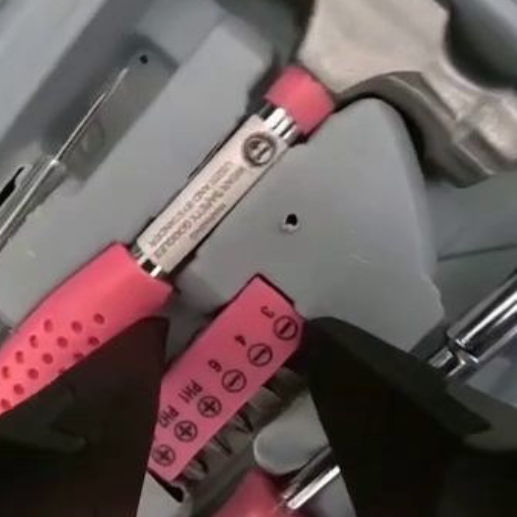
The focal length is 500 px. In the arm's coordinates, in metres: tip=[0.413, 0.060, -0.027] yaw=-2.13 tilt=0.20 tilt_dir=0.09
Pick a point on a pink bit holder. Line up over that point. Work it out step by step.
Pink bit holder: at (226, 375)
Spot straight below the gripper: (235, 330)
Error right in the picture ≈ -0.001 m
Error up in the picture ≈ -0.002 m
Picture right, in the arm's axes = (cos(yaw), sin(yaw)) = (cos(-2.13), sin(-2.13)) = (-0.531, -0.848)
Picture up, in the arm's axes = (-sin(yaw), cos(yaw)) = (0.848, -0.531)
Move = error right × picture right + error up × picture up = -0.001 × (-0.531, -0.848) + (-0.002) × (0.848, -0.531) = (-0.001, 0.002) m
New position = tip + move = (0.413, 0.060) + (-0.001, 0.002) = (0.412, 0.062) m
Distance to move = √((-0.001)² + 0.002²) = 0.002 m
Lined up already (within 0.02 m)? 0.002 < 0.02, so yes
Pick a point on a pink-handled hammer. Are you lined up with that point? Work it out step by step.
Pink-handled hammer: at (203, 215)
Spot straight below the gripper: (235, 330)
Error right in the picture ≈ -0.006 m
Error up in the picture ≈ 0.028 m
Picture right, in the arm's axes = (cos(yaw), sin(yaw)) = (cos(-2.13), sin(-2.13)) = (-0.531, -0.848)
Picture up, in the arm's axes = (-sin(yaw), cos(yaw)) = (0.848, -0.531)
Move = error right × picture right + error up × picture up = -0.006 × (-0.531, -0.848) + 0.028 × (0.848, -0.531) = (0.027, -0.010) m
New position = tip + move = (0.413, 0.060) + (0.027, -0.010) = (0.440, 0.050) m
Distance to move = √(0.027² + (-0.010)²) = 0.029 m
Lined up (within 0.02 m)? 0.029 ≥ 0.02, so no
